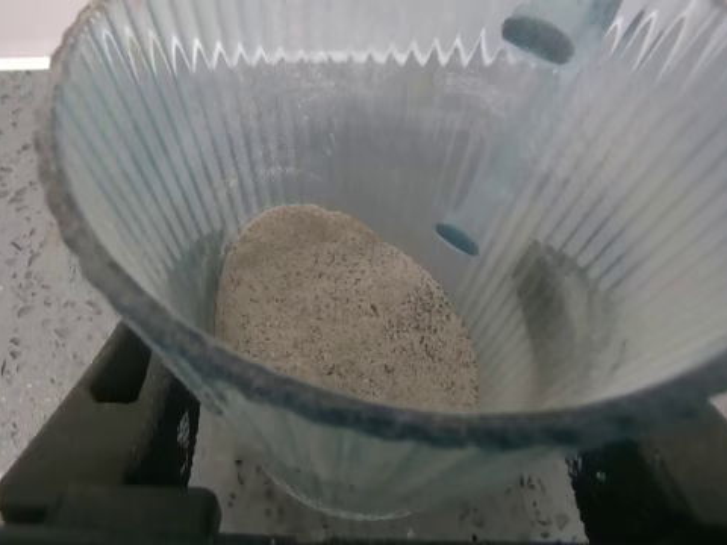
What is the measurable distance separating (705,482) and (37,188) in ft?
0.671

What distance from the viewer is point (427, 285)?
6.36 inches

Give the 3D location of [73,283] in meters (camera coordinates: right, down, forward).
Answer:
(-0.097, 0.004, 0.157)

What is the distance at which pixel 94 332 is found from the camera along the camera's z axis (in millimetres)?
150

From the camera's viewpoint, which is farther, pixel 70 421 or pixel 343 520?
pixel 343 520

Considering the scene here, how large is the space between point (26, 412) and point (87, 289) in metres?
0.041

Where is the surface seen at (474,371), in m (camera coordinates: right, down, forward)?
(0.033, 0.030, 0.151)

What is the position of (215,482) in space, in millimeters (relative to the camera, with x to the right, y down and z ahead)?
(-41, 59, 134)

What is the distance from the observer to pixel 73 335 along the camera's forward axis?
0.149 m

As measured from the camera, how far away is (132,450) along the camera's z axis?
69mm

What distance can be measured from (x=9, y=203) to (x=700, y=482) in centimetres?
20.6

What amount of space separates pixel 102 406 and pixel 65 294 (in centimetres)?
10.0

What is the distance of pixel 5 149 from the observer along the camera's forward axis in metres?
0.177

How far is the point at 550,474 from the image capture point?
0.148 meters

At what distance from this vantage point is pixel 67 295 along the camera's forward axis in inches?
6.10

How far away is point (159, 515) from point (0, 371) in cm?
11.7

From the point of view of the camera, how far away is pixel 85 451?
6.7 centimetres

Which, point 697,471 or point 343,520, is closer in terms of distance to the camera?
point 697,471

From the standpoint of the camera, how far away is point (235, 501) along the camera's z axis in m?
0.133

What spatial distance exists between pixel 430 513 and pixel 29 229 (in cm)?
16.1
